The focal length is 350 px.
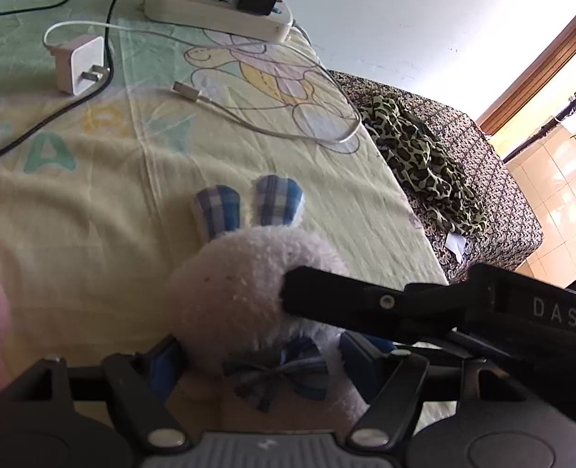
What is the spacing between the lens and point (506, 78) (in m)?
0.853

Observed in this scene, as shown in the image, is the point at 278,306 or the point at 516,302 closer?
the point at 516,302

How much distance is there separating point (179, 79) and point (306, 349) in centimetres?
24.1

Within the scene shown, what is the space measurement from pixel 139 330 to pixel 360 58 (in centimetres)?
68.5

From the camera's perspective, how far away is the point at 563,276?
1792 millimetres

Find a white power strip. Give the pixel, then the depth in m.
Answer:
(212, 7), 0.296 m

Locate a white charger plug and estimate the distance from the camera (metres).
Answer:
[79,64], 0.189 metres

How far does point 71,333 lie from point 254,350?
0.303ft

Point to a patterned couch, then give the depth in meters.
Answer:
(491,203), 0.689 meters

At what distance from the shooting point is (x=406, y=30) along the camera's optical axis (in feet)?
2.004

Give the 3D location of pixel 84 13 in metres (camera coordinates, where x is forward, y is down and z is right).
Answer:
(0.262, -0.236, -0.206)

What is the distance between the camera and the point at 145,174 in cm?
19.7

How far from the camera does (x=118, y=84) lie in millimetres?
227

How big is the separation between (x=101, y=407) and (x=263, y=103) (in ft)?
0.838

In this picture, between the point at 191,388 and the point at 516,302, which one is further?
the point at 191,388

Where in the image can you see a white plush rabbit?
[240,287]

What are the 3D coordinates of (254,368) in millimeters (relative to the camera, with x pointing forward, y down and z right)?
(110, 45, -11)

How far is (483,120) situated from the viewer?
102.6cm

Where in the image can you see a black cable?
(4, 149)

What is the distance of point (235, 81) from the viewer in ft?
0.932

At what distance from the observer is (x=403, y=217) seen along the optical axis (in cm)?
28.2

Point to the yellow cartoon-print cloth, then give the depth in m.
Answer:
(96, 203), 0.173 m

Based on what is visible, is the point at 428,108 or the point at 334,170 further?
the point at 428,108
